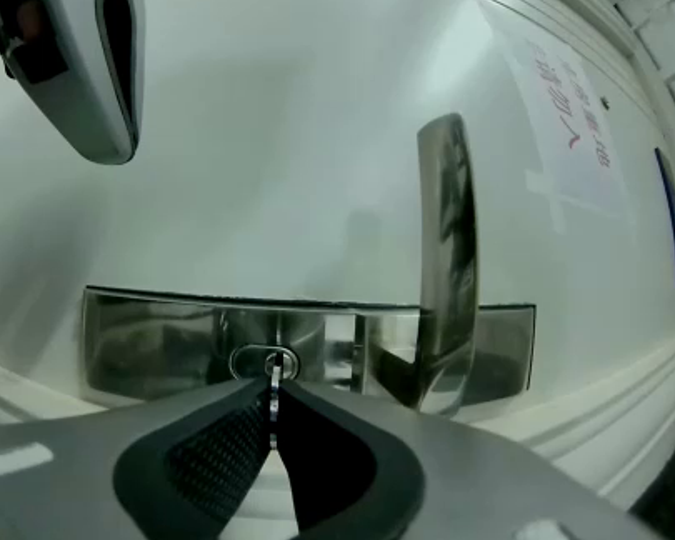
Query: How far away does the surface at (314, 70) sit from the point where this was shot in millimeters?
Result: About 168 millimetres
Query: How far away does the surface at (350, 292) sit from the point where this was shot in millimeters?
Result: About 157 millimetres
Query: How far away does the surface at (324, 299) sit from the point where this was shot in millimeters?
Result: About 153 millimetres
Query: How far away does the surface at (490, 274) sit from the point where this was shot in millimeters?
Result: About 181 millimetres
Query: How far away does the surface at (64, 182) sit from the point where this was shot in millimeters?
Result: About 116 millimetres
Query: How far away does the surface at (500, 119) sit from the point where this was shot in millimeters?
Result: About 202 millimetres
